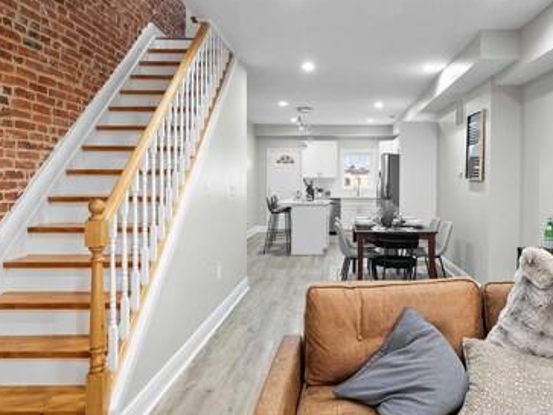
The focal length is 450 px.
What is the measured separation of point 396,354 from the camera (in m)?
1.73

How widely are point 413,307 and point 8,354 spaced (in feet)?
6.99

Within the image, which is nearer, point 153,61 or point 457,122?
point 153,61

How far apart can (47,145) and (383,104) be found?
569 cm

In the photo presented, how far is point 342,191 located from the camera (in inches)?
432

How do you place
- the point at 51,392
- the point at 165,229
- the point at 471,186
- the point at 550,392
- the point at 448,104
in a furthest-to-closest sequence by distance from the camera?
the point at 448,104, the point at 471,186, the point at 165,229, the point at 51,392, the point at 550,392

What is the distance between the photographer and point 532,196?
4114 mm

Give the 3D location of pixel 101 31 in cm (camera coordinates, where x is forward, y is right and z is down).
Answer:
(426, -152, -157)

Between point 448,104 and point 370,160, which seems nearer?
point 448,104

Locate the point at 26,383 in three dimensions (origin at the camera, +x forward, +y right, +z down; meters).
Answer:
(2.65, -1.29, 0.92)

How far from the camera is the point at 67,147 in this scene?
380 centimetres

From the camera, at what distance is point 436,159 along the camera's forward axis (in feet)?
24.6

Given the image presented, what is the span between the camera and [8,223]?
3.19 m

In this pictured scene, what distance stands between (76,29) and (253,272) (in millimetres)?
3758

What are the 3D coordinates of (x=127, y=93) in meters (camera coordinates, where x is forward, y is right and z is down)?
(4.49, -1.36, -1.07)

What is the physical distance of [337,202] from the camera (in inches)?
416

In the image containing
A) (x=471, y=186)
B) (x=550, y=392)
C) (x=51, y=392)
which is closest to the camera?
(x=550, y=392)

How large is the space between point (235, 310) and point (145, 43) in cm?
297

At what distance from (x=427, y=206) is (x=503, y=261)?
10.5 ft

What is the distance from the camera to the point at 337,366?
73.5 inches

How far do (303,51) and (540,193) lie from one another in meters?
2.77

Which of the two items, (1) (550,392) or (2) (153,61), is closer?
(1) (550,392)

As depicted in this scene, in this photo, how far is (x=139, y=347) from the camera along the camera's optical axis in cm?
260
